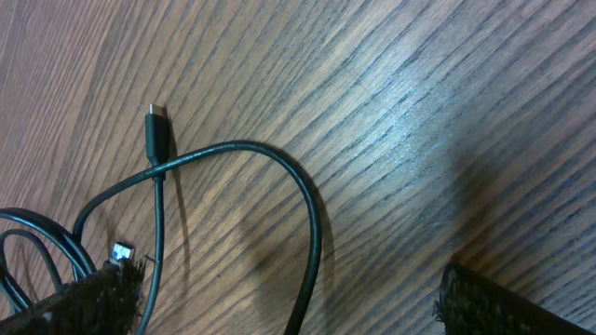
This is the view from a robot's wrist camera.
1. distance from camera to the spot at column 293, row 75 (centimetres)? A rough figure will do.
13 cm
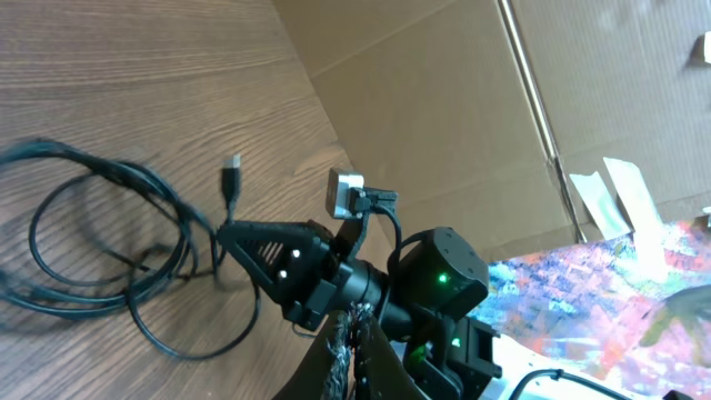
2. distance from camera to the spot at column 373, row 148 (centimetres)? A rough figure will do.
89 cm
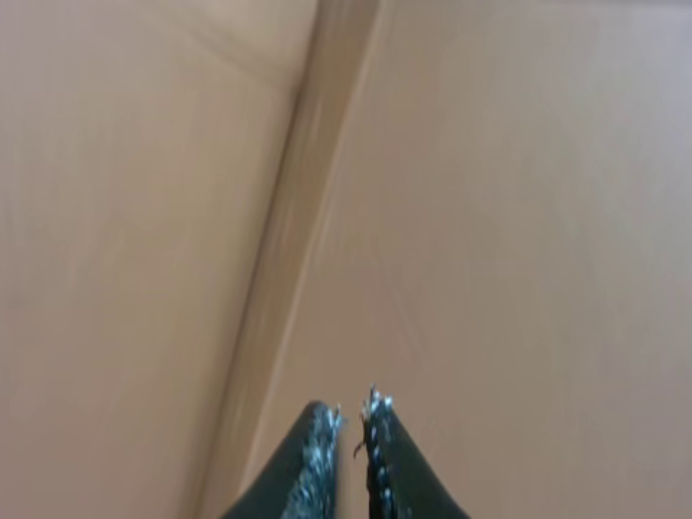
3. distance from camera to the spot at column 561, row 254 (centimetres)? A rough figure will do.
36 cm
